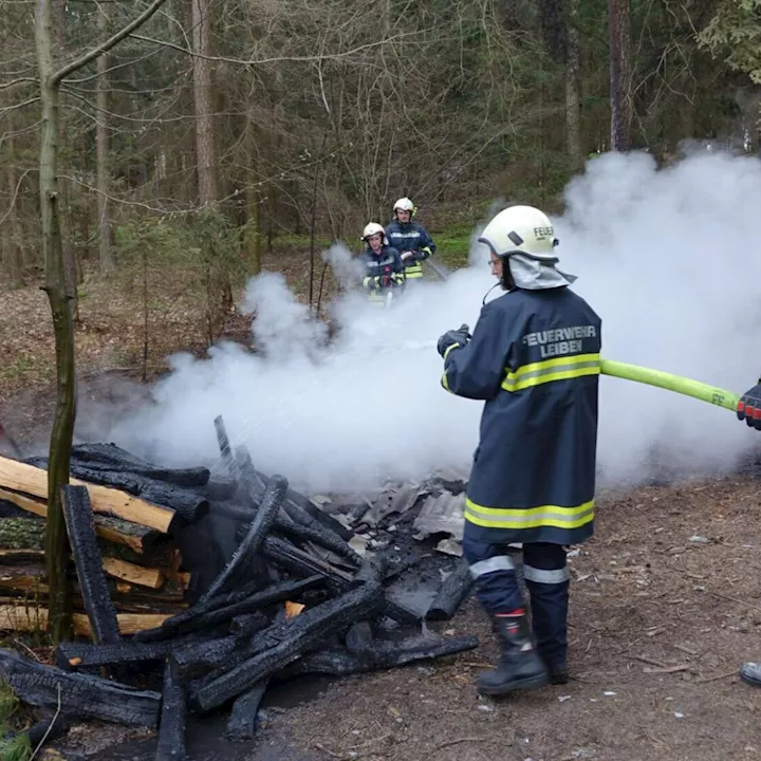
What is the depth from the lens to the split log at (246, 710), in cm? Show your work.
Edge pixels: (260, 681), (245, 739)
Actual span across the view ≈ 27.2 cm
Apparent span = √((260 − 245)² + (739 − 681)²) = 60 px
Focal length ≈ 840 px
Depth = focal length × actual span ÷ apparent span = 840 × 27.2 ÷ 60 = 380.8 cm
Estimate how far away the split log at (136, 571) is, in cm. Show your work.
Edge pixels: (102, 564), (164, 581)
Actual span across the view ≈ 35.3 cm
Apparent span = √((164 − 102)² + (581 − 564)²) = 64 px
Depth = focal length × actual span ÷ apparent span = 840 × 35.3 ÷ 64 = 463.3 cm
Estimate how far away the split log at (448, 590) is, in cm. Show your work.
Edge pixels: (465, 563), (428, 621)
Actual span across the view ≈ 40.2 cm
Apparent span = √((465 − 428)² + (621 − 563)²) = 69 px
Depth = focal length × actual span ÷ apparent span = 840 × 40.2 ÷ 69 = 489.4 cm
